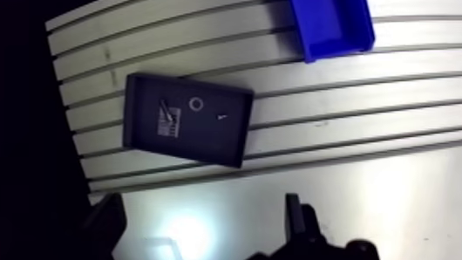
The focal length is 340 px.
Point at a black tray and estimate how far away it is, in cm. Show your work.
Location: (185, 115)
Edge pixels: (178, 156), (191, 80)
Size in pixels = sqrt((191 - 178)^2 + (156 - 80)^2) = 77 px
Actual size: about 13.0 cm
Distance = focal length * actual size / size in pixels = 340 * 13.0 / 77 = 57.4 cm
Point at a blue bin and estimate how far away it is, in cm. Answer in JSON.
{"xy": [331, 10], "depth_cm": 47.2}
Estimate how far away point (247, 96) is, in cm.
52.1
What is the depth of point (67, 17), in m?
0.484
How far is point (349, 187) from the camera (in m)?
0.568
